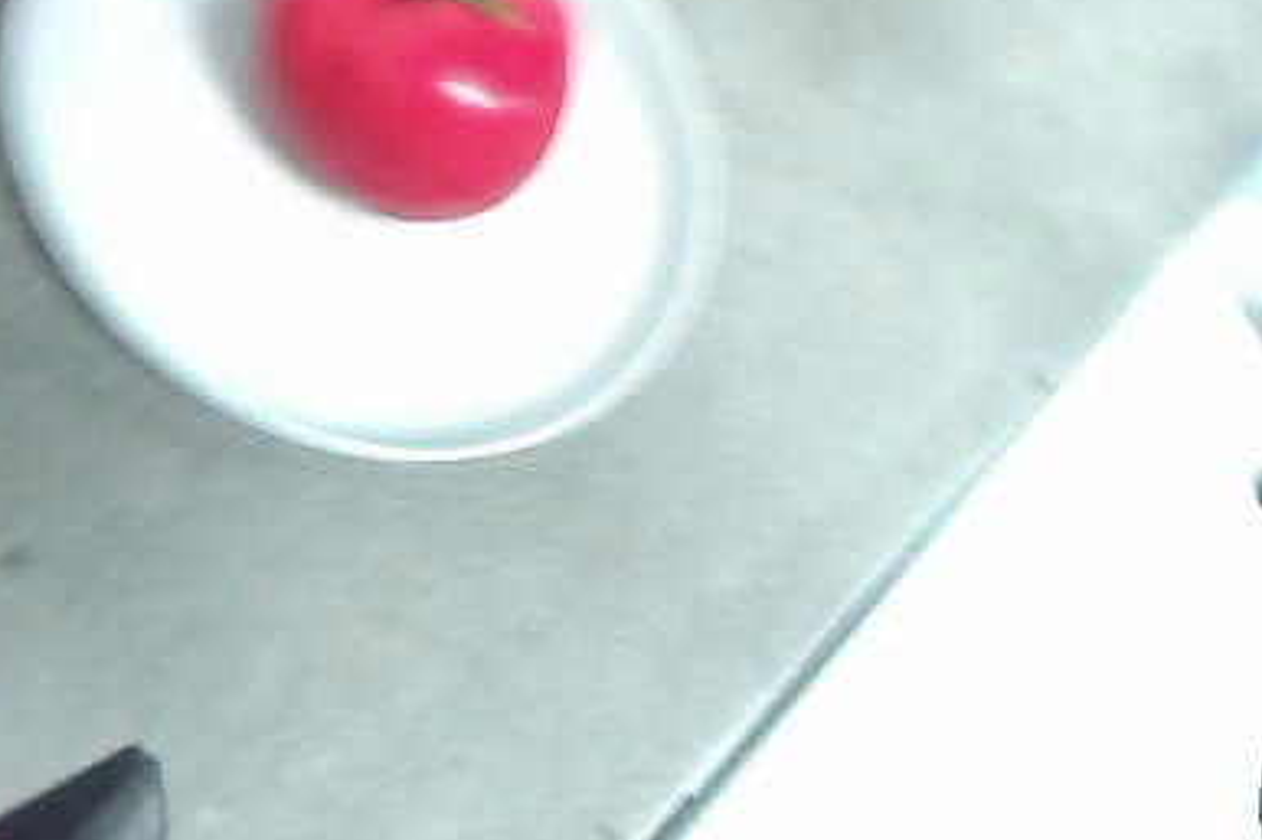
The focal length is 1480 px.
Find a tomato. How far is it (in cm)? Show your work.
Position in the image: (413, 14)
Opposite edges: (263, 52), (567, 52)
Size in pixels = 567 - 263 = 304 px
True size ≈ 7.5 cm
Distance from the camera = focal length * true size / size in pixels = 1480 * 7.5 / 304 = 36.5 cm
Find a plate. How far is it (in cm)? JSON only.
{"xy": [341, 325], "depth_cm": 38.9}
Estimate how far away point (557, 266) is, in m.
0.426
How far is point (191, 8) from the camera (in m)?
0.393
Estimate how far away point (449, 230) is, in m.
0.413
